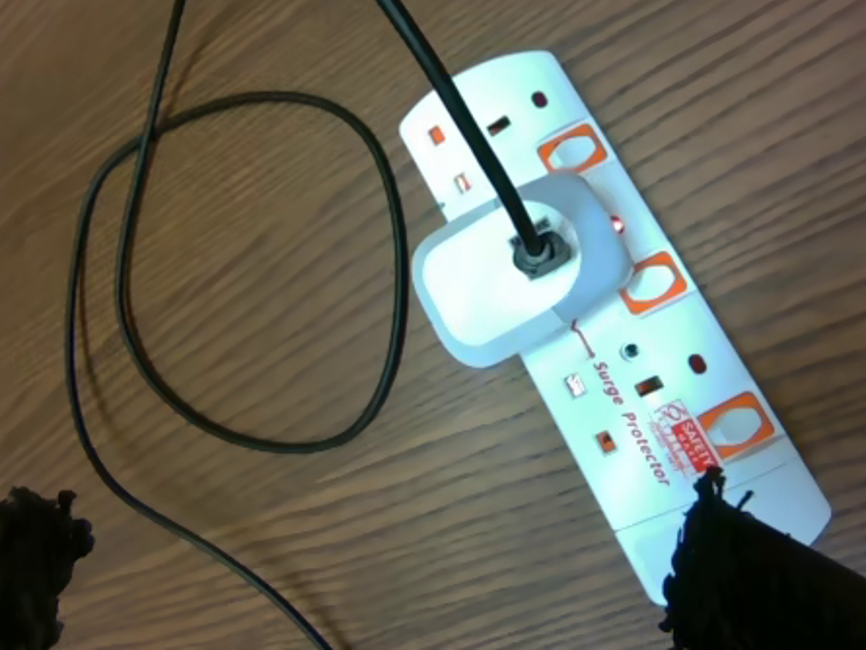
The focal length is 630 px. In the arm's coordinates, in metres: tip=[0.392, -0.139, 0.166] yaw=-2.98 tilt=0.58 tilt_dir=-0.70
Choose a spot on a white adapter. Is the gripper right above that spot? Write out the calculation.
White adapter: at (510, 283)
Where the gripper would land: (537, 392)
Offset right in the image: about -0.004 m
Offset up in the image: about 0.039 m
Image right, in the arm's axes = (cos(yaw), sin(yaw)) = (cos(-2.98), sin(-2.98)) = (-0.987, -0.161)
Image up, in the arm's axes = (-sin(yaw), cos(yaw)) = (0.161, -0.987)
Move = offset right * image right + offset up * image up = -0.004 * (-0.987, -0.161) + 0.039 * (0.161, -0.987) = (0.010, -0.038) m
Goal = tip + move = (0.392, -0.139) + (0.010, -0.038) = (0.402, -0.177) m
Distance to move = sqrt(0.010^2 + (-0.038)^2) = 0.039 m
Lined up (within 0.02 m)? 0.039 >= 0.02, so no
